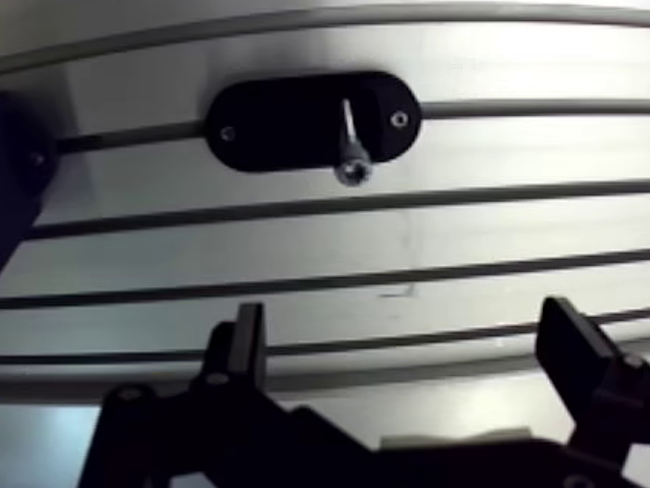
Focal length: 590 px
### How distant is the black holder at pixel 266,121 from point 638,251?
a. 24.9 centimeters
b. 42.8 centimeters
a

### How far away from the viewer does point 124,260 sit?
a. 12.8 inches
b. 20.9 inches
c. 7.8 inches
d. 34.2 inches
a

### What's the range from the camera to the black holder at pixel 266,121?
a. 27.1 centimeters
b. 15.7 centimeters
a

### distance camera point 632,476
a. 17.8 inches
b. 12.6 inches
a

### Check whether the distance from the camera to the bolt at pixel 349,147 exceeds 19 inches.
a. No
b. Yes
a

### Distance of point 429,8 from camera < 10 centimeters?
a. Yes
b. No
b

